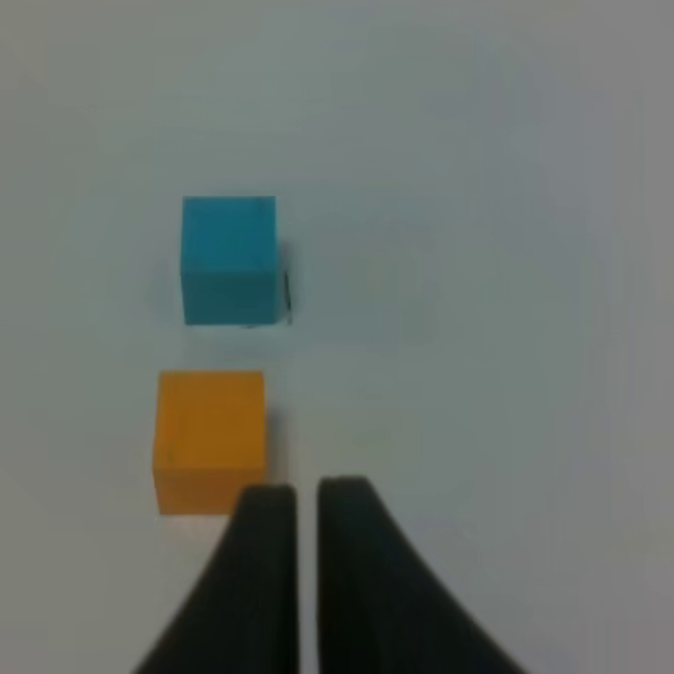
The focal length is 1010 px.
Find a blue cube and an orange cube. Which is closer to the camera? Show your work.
Blue cube: pixel (229, 259), depth ≈ 41.7 cm
Orange cube: pixel (208, 439), depth ≈ 36.6 cm
Depths: 36.6 < 41.7
Closer: orange cube
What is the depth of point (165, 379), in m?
0.382
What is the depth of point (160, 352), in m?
0.433
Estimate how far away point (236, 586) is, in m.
0.091
